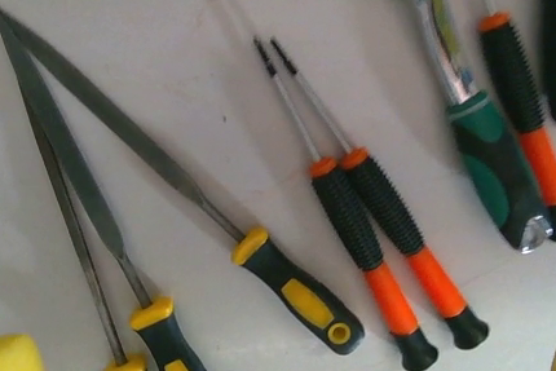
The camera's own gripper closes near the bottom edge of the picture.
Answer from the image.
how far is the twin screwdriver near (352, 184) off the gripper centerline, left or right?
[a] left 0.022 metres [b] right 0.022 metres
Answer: b
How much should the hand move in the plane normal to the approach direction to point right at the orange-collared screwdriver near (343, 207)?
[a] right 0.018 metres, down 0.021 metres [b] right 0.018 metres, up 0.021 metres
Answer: a
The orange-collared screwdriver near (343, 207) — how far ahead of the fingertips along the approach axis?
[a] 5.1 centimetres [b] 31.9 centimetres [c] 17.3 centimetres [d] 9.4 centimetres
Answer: d
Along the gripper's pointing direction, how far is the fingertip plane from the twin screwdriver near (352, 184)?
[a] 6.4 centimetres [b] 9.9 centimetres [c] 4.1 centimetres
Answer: b
